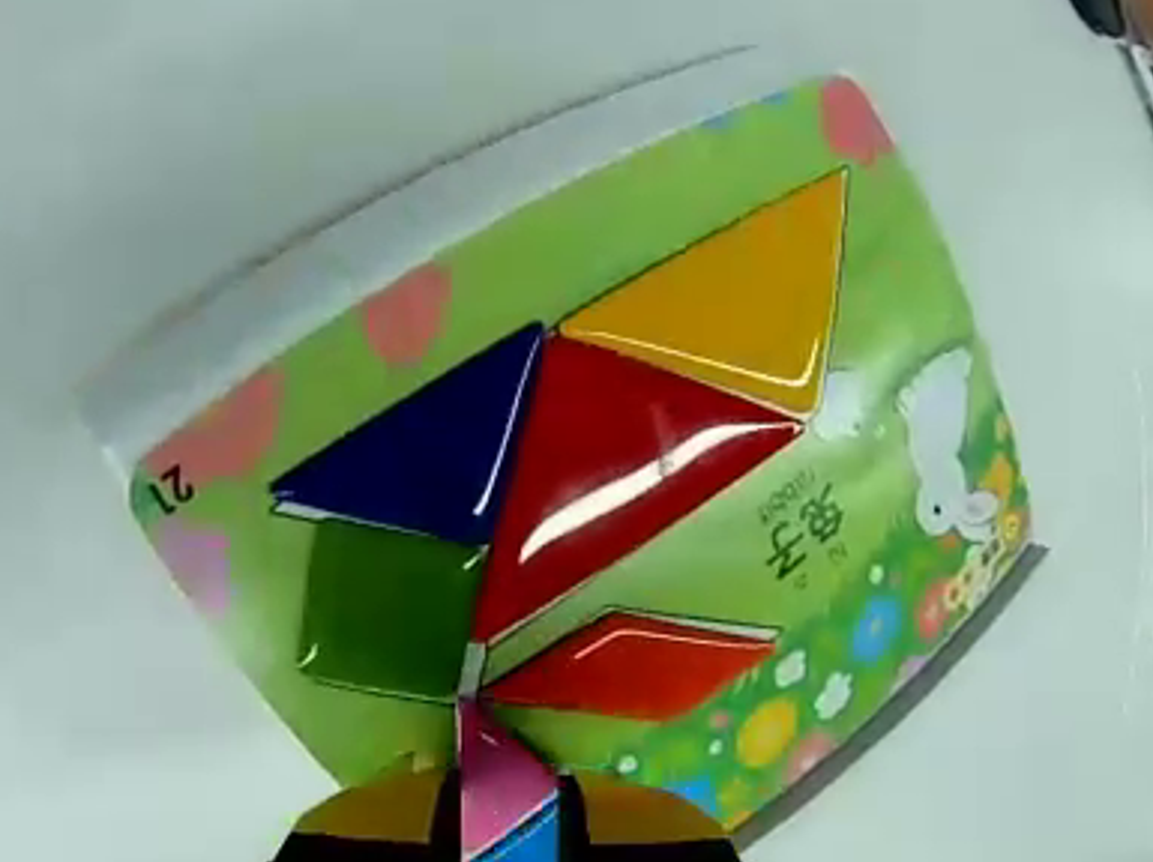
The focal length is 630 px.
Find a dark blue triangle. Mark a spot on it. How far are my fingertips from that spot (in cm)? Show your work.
Where the fingertips would meet: at (559, 740), depth ≈ 12.8 cm
Dark blue triangle: at (429, 438), depth ≈ 11.9 cm
Forward = object depth - fingertip depth = 11.9 - 12.8 = -0.9 cm
Right of the fingertips ≈ -2.6 cm
Down from the fingertips ≈ -6.4 cm
Total distance = sqrt(forward^2 + right^2 + down^2) = sqrt((-0.9)^2 + (-2.6)^2 + (-6.4)^2) = 7.0 cm
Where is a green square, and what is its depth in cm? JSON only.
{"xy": [384, 606], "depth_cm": 12.1}
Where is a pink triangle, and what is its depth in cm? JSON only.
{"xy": [498, 782], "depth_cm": 12.4}
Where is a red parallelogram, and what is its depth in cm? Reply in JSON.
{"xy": [636, 662], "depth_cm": 13.3}
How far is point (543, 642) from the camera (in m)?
0.128
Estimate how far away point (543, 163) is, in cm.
11.8
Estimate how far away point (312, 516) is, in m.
0.117
